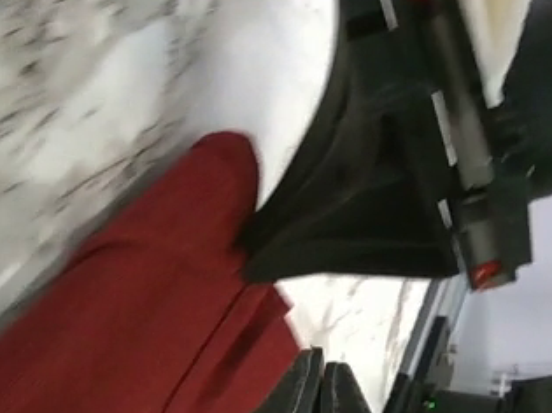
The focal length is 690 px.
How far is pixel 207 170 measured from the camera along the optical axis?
224 millimetres

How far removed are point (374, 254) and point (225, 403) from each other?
0.244 feet

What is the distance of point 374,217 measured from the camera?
0.219 m

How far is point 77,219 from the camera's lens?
195 millimetres

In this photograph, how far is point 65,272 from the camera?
184mm

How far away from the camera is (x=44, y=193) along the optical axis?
184 millimetres

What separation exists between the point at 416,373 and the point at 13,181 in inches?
15.95

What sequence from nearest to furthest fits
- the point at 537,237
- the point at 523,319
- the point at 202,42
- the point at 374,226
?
the point at 374,226 → the point at 202,42 → the point at 537,237 → the point at 523,319

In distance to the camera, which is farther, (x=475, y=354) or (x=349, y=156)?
(x=475, y=354)

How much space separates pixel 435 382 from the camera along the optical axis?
1.753 feet

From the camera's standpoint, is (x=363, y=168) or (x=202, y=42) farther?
(x=202, y=42)

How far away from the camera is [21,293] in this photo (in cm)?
17.7

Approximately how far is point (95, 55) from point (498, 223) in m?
0.120

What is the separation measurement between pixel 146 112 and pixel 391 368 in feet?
0.999

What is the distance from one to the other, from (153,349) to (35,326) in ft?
0.154

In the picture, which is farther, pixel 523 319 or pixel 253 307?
pixel 523 319

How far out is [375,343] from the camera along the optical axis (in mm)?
429

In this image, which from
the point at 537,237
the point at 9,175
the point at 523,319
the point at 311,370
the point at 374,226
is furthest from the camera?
the point at 523,319

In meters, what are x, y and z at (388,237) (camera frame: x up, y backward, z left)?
(-0.010, -0.223, -0.037)

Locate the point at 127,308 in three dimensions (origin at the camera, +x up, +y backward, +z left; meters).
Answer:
(-0.029, -0.194, 0.041)

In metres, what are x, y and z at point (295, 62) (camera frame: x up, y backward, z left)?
(0.063, -0.314, -0.009)

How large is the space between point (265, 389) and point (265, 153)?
0.317 ft

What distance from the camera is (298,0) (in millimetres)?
315
